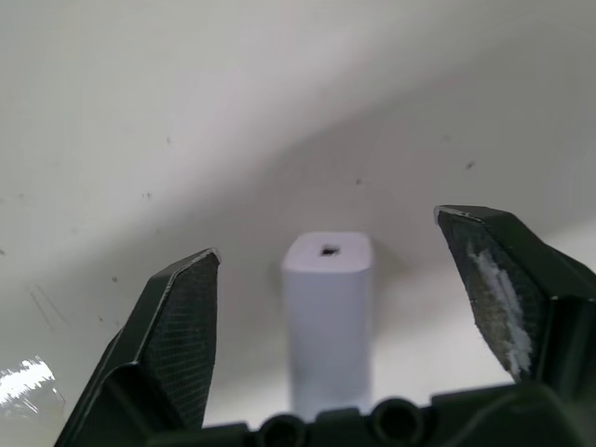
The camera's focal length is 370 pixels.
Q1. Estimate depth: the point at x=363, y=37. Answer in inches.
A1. 4.0 inches

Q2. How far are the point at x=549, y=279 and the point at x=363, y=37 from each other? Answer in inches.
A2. 3.1 inches

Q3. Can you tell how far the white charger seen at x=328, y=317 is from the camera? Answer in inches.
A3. 3.6 inches

